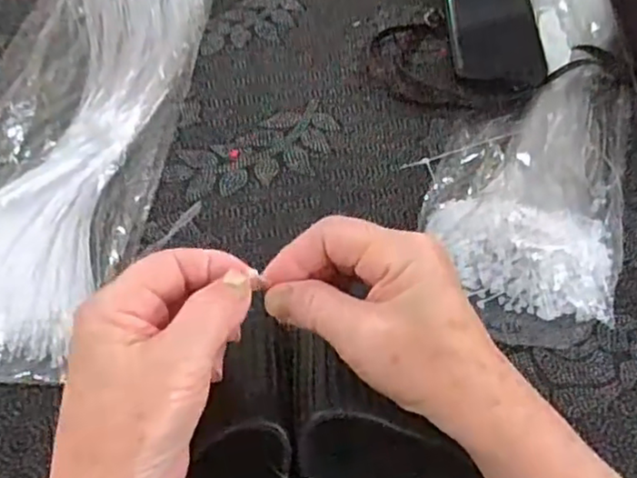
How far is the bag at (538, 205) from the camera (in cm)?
46.8
